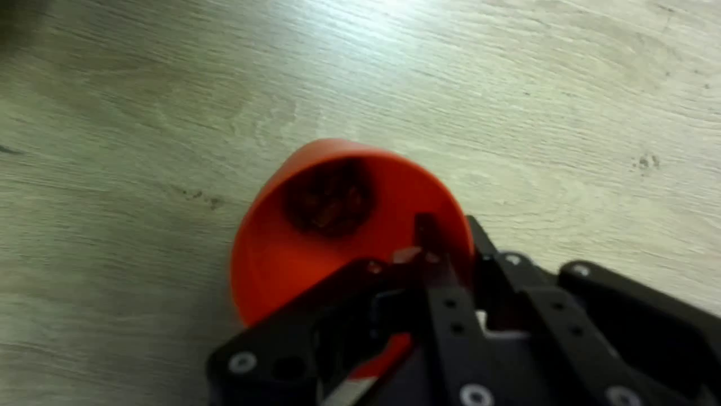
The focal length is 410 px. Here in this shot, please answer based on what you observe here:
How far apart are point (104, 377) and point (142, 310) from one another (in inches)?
2.10

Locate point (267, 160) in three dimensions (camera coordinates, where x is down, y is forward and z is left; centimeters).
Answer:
(-2.7, 25.8, 6.0)

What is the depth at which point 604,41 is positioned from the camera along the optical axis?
28.2 cm

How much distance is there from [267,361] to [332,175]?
167 millimetres

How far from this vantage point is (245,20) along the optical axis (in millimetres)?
237

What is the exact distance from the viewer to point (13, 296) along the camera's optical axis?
0.249 m

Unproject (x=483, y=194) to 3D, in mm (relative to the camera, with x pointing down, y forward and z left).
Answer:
(-8, 293, -85)

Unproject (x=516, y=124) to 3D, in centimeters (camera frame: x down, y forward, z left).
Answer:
(-5.5, 28.5, -10.6)

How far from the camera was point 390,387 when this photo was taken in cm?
8.1

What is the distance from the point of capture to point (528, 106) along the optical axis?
28.3 cm

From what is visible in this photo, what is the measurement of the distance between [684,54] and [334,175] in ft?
0.878

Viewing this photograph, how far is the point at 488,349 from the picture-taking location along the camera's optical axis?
0.080 metres

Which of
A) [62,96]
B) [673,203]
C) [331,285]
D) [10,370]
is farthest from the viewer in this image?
[673,203]

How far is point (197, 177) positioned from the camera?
0.253 meters

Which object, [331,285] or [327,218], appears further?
[327,218]

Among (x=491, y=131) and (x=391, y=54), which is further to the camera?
(x=491, y=131)

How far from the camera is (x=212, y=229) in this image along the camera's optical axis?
262mm

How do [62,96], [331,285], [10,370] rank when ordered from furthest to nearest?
[10,370], [62,96], [331,285]

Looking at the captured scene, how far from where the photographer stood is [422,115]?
0.271 meters

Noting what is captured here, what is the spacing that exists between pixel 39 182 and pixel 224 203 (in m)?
0.102

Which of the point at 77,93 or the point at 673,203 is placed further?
the point at 673,203

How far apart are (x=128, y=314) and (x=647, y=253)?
38.6 centimetres

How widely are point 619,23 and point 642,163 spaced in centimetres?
10.4
